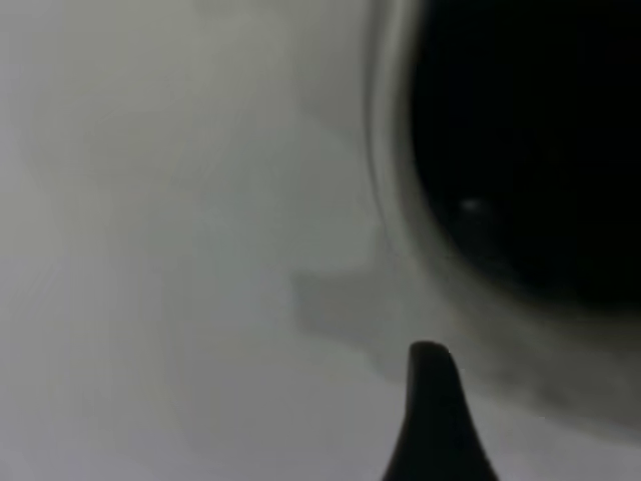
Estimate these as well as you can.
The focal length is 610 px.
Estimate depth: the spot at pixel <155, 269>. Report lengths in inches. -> about 9.5 inches
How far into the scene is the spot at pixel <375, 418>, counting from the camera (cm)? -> about 24.4 centimetres
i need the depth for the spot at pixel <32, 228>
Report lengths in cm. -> about 24.5 centimetres
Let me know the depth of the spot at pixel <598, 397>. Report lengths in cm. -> about 21.4 centimetres
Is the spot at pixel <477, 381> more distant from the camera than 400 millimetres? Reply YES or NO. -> NO
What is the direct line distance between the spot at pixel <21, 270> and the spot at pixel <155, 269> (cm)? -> about 6.1 centimetres
